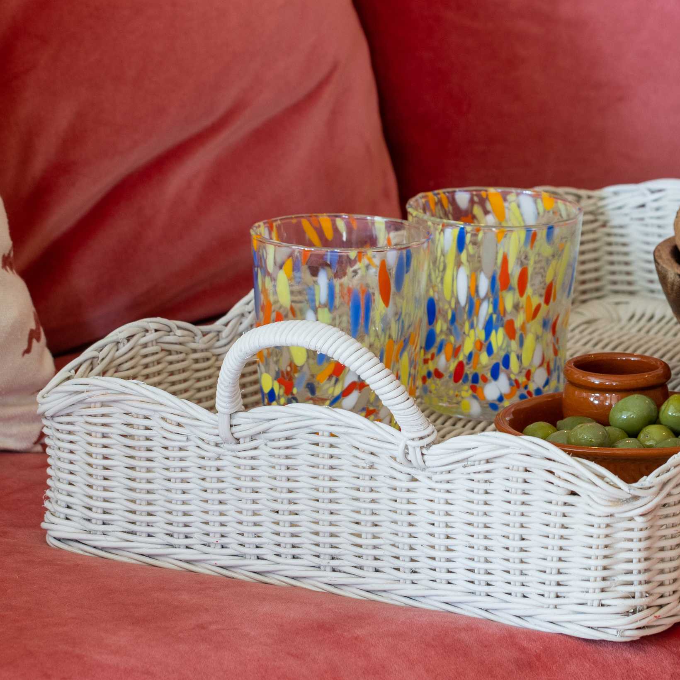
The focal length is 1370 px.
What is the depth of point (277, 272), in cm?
59.0
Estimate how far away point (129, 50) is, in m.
0.737
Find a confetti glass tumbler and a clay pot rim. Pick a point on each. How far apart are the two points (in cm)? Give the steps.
Confetti glass tumbler: at (494, 296), depth ~ 65.0 cm
Clay pot rim: at (617, 380), depth ~ 59.3 cm
Gap in the image plane ~ 6.0 cm
Depth gap = 65.0 - 59.3 = 5.7 cm
Straight-line distance = sqrt(gap in the image plane**2 + depth gap**2) = sqrt(6.0**2 + 5.7**2) = 8.3 cm
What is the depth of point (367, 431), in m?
0.534
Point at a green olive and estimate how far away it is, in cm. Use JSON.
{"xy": [633, 413], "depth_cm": 57.9}
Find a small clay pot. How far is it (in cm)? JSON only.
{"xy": [611, 383], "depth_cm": 59.3}
